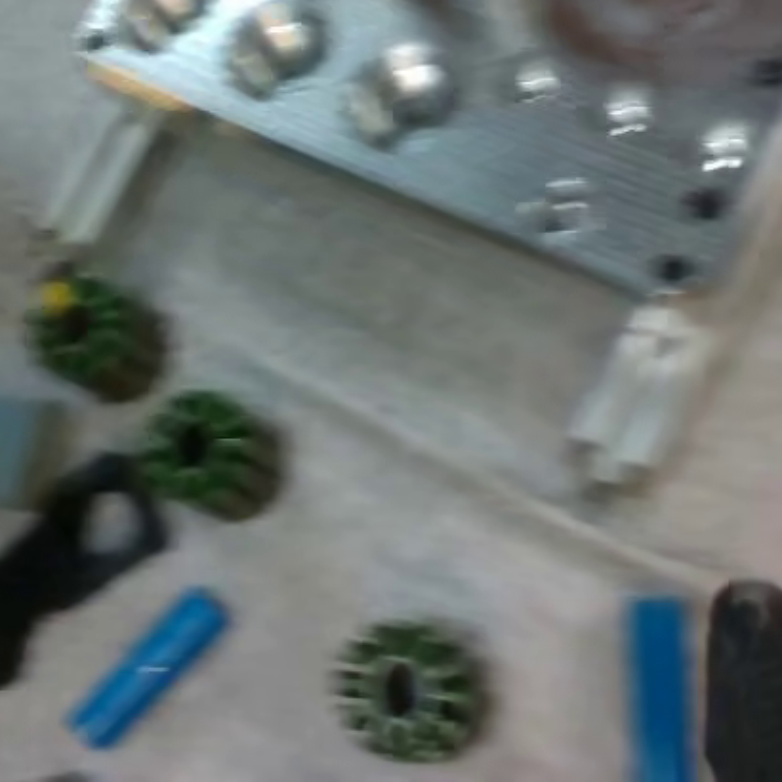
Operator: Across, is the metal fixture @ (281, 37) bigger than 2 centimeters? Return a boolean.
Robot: true
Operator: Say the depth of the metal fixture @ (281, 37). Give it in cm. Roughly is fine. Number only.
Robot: 41
